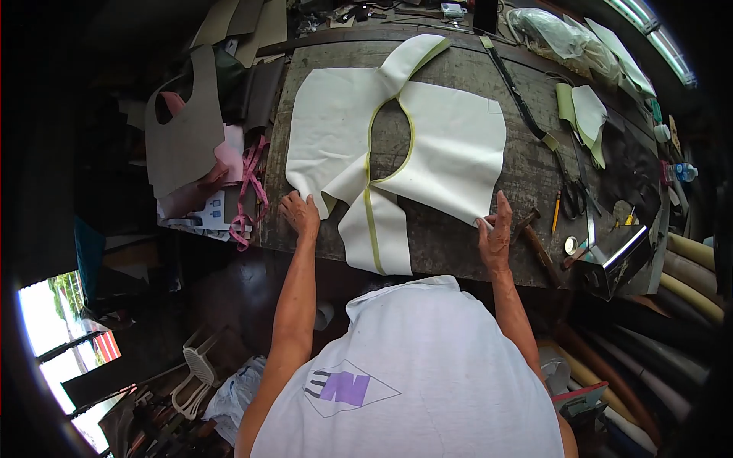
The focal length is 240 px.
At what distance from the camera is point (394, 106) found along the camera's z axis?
528 mm

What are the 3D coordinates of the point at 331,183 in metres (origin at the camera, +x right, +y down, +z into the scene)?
(-0.096, -0.128, 0.509)

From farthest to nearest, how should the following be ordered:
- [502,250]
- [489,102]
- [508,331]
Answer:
[489,102], [502,250], [508,331]

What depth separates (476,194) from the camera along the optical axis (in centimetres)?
52.7

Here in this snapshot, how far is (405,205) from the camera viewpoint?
569 mm

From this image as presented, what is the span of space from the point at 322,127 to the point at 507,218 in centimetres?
50.2

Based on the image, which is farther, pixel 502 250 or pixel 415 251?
pixel 415 251

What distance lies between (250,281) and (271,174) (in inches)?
50.74

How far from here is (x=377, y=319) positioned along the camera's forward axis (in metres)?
0.345

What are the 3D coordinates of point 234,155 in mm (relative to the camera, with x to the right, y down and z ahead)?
(-436, -265, 601)

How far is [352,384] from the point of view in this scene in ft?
0.704

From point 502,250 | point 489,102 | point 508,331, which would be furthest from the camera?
point 489,102

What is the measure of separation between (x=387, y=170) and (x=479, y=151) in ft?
0.777

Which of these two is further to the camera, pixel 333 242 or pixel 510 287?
pixel 333 242

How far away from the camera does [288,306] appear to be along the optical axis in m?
0.392

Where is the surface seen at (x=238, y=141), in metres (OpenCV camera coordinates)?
(-0.425, -0.310, 0.593)

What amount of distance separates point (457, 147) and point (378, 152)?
0.646ft

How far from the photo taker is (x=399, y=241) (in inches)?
22.33

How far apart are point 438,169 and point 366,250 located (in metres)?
0.263

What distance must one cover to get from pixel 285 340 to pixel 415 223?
39.5 cm

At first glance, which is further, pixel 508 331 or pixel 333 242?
pixel 333 242

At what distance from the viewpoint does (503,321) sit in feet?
1.321

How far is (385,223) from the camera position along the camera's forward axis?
1.809 feet
